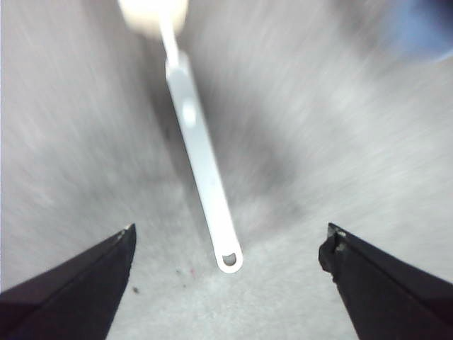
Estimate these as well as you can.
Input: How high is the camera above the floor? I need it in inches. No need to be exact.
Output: 10
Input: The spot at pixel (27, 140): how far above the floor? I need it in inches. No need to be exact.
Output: 0
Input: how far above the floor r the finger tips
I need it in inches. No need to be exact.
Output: 5
